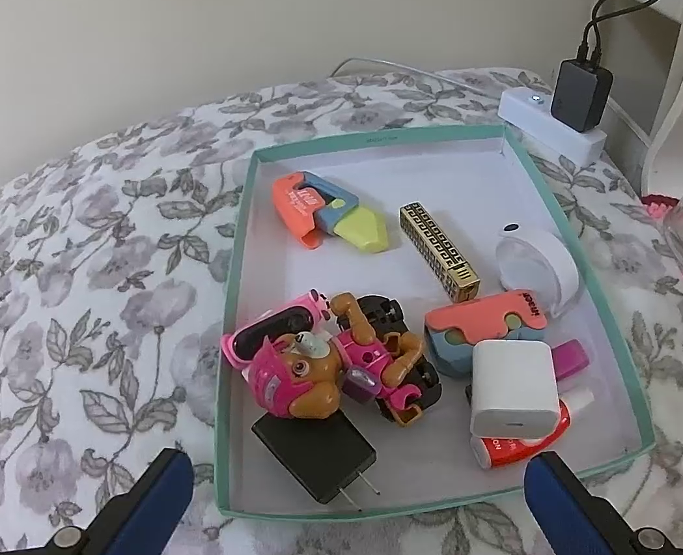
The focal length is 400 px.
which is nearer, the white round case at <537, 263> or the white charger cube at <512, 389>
The white charger cube
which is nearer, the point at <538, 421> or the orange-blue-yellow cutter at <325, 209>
The point at <538, 421>
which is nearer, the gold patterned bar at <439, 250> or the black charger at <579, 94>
The gold patterned bar
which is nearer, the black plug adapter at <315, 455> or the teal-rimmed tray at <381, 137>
The black plug adapter
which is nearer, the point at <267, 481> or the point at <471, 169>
The point at <267, 481>
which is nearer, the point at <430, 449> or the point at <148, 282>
The point at <430, 449>
